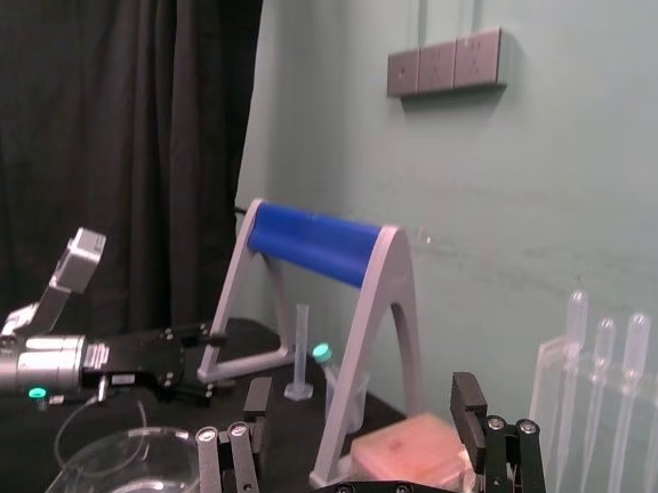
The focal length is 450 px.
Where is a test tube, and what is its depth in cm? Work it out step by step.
Pixel: (298, 390)
Endpoints: (298, 304), (298, 399)
Size in pixels = 399 - 304 = 95 px
Real size ≈ 13.9 cm
Depth = focal length × real size / size in pixels = 450 × 13.9 / 95 = 65.8 cm
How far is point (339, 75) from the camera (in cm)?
112.1
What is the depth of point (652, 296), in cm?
61.1
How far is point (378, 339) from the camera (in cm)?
103.6
